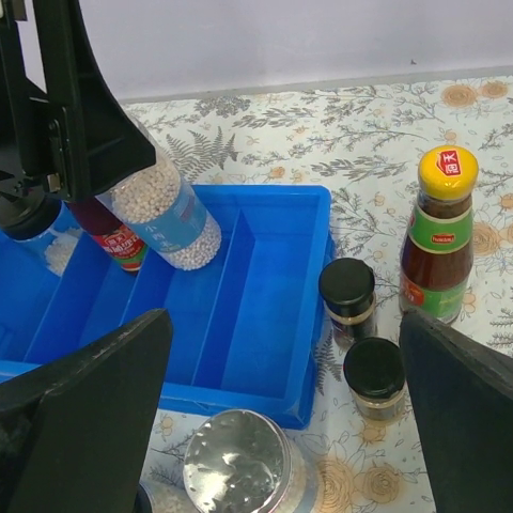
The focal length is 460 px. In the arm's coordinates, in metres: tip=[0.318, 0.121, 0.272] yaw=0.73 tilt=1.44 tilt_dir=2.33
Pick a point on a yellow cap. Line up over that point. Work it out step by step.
Yellow cap: at (449, 166)
Where the gripper would land: (358, 458)
Error right in the picture ≈ 0.079 m
Error up in the picture ≈ 0.123 m
Picture right, in the arm's axes = (cos(yaw), sin(yaw)) = (cos(0.73), sin(0.73)) = (0.745, 0.667)
Picture up, in the arm's axes = (-sin(yaw), cos(yaw)) = (-0.667, 0.745)
Move = error right × picture right + error up × picture up = 0.079 × (0.745, 0.667) + 0.123 × (-0.667, 0.745) = (-0.023, 0.144) m
New position = tip + move = (0.318, 0.121) + (-0.023, 0.144) = (0.295, 0.265) m
Distance to move = √((-0.023)² + 0.144²) = 0.146 m
Lined up before moving (within 0.02 m)? 0.146 ≥ 0.02, so no
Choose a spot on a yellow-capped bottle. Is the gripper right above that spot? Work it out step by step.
Yellow-capped bottle: at (436, 255)
Where the gripper would land: (358, 458)
Error right in the picture ≈ 0.072 m
Error up in the picture ≈ 0.105 m
Picture right, in the arm's axes = (cos(yaw), sin(yaw)) = (cos(0.73), sin(0.73)) = (0.745, 0.667)
Picture up, in the arm's axes = (-sin(yaw), cos(yaw)) = (-0.667, 0.745)
Move = error right × picture right + error up × picture up = 0.072 × (0.745, 0.667) + 0.105 × (-0.667, 0.745) = (-0.016, 0.126) m
New position = tip + move = (0.318, 0.121) + (-0.016, 0.126) = (0.302, 0.247) m
Distance to move = √((-0.016)² + 0.126²) = 0.127 m
Lined up (within 0.02 m)? 0.127 ≥ 0.02, so no
